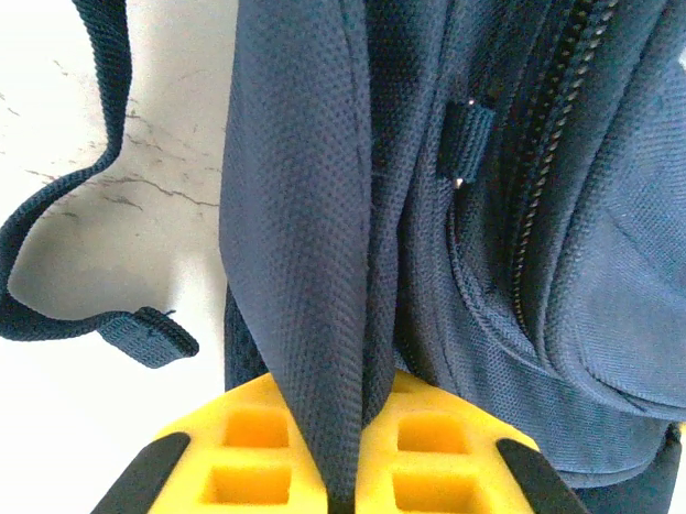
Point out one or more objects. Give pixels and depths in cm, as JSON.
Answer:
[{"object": "zipper", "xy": [550, 138], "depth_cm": 8.8}, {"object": "loose strap", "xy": [52, 327], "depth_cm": 10.0}]

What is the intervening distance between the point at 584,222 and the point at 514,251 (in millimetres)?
16

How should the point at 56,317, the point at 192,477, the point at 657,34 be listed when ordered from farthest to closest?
1. the point at 56,317
2. the point at 657,34
3. the point at 192,477

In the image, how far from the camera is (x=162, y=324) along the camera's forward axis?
112 mm

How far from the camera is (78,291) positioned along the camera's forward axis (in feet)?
0.348

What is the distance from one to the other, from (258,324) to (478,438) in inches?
1.46

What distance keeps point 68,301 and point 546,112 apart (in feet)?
0.389

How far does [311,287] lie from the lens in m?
0.057

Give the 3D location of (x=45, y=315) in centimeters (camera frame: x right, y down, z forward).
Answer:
(-7.3, 1.4, 10.3)

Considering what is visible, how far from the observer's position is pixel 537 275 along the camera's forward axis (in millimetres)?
99

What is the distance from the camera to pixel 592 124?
0.084 metres

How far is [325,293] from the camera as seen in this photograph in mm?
57

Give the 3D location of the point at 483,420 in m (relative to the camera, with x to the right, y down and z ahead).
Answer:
(0.023, 0.026, 0.069)

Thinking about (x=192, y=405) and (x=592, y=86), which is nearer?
(x=592, y=86)

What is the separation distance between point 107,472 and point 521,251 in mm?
127

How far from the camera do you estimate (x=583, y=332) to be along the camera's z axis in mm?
120

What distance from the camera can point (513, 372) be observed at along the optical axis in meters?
0.118

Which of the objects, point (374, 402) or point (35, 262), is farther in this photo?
point (35, 262)
